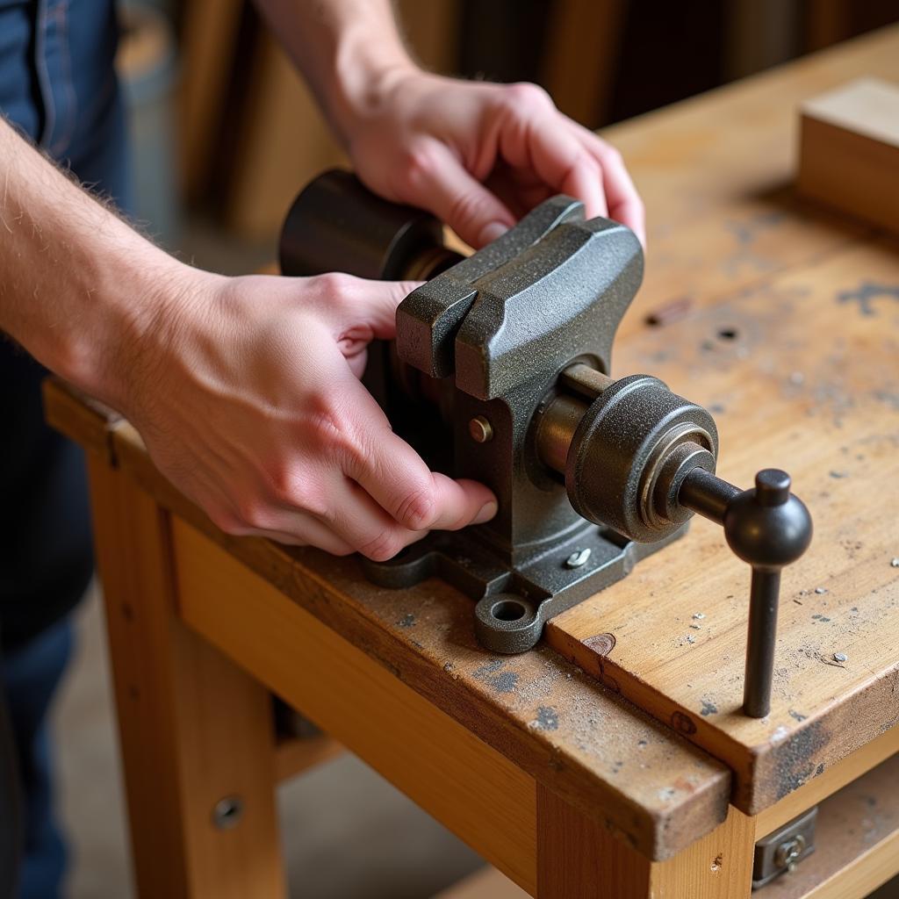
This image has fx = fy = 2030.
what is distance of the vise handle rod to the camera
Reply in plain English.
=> The vise handle rod sits 79.6 centimeters from the camera.
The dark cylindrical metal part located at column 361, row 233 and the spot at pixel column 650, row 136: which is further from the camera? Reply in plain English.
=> Of the dark cylindrical metal part located at column 361, row 233 and the spot at pixel column 650, row 136, the more distant from the viewpoint is the spot at pixel column 650, row 136.
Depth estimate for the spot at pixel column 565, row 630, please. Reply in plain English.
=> The photo places the spot at pixel column 565, row 630 at a depth of 89.8 centimeters.
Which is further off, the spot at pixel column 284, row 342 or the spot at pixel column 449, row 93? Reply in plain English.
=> Depth comparison of the spot at pixel column 284, row 342 and the spot at pixel column 449, row 93: the farther is the spot at pixel column 449, row 93.
